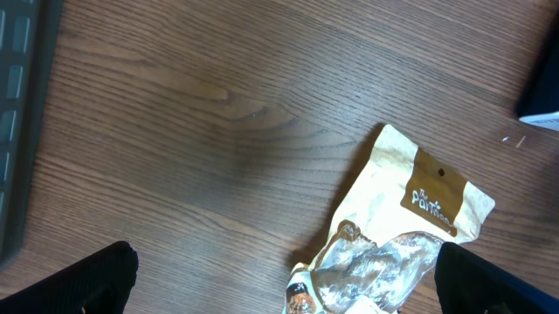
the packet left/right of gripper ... right
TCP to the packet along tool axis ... 14.7 cm
